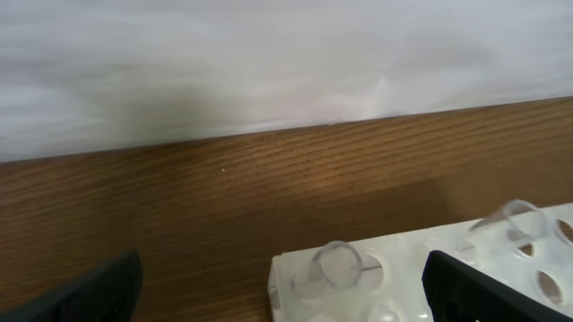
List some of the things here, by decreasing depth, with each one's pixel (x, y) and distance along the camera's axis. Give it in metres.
- clear plastic tube: [516, 224]; 0.162 m
- clear plastic tube: [337, 266]; 0.143 m

